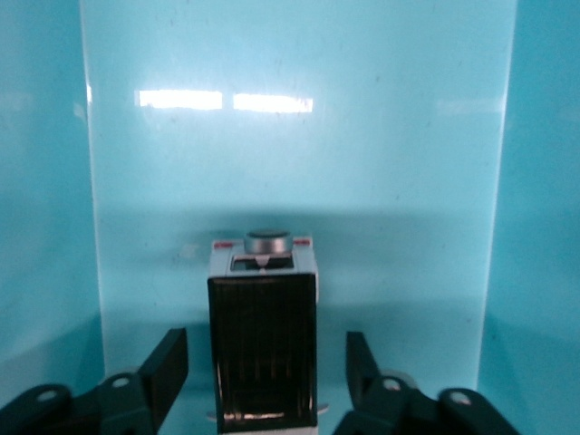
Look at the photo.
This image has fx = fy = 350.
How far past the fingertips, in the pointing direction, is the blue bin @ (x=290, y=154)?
approximately 2.9 cm
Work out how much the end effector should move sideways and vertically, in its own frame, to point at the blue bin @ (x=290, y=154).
right 1.0 cm / up 9.0 cm
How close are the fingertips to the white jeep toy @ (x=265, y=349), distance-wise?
approximately 2.2 cm
